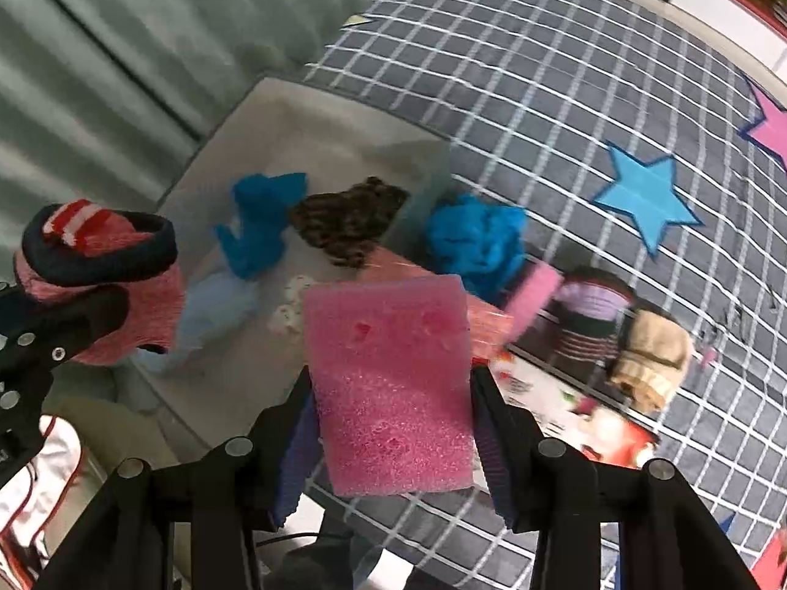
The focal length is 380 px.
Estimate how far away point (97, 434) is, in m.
0.610
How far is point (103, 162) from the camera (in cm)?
63.1
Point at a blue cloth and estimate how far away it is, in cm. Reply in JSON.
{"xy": [471, 239], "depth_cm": 27.7}
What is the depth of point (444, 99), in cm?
37.6
